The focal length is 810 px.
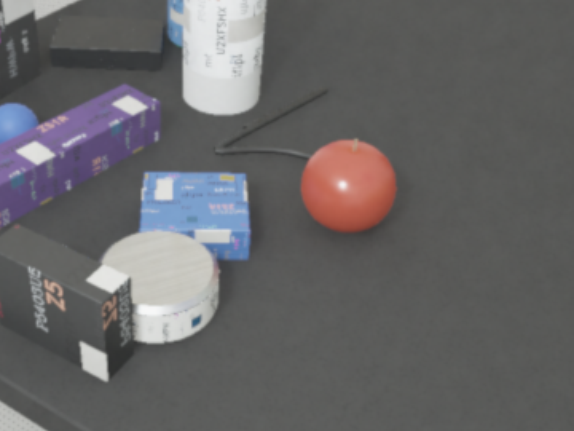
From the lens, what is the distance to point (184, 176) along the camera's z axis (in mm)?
654

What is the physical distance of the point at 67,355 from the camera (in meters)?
0.529

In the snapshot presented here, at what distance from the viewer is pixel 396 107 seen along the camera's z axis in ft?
2.708

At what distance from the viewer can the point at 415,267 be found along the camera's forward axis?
63.8 centimetres

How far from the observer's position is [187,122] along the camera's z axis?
0.772 metres

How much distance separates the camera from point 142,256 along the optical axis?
56.8 cm

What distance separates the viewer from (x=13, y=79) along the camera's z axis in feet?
2.560

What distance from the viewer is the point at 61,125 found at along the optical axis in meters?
0.678
